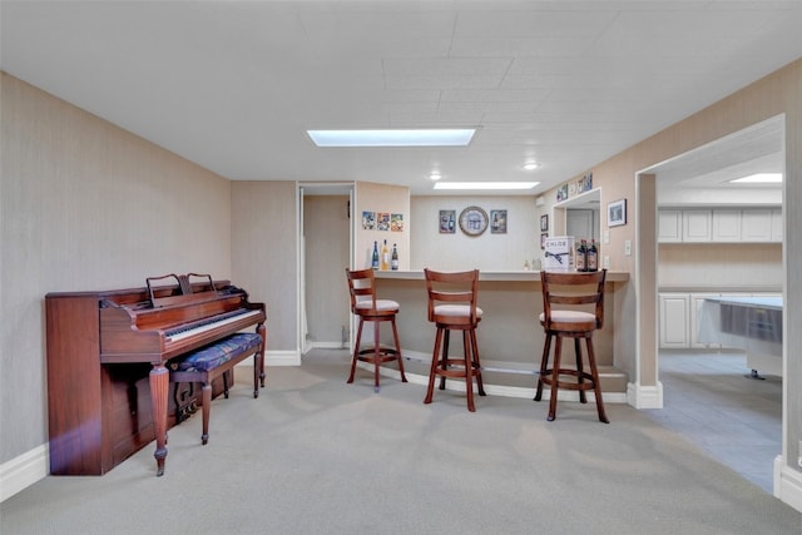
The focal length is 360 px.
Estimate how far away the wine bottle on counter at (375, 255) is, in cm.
447.7
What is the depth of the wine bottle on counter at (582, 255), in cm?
320.5
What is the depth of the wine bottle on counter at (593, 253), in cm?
318.2
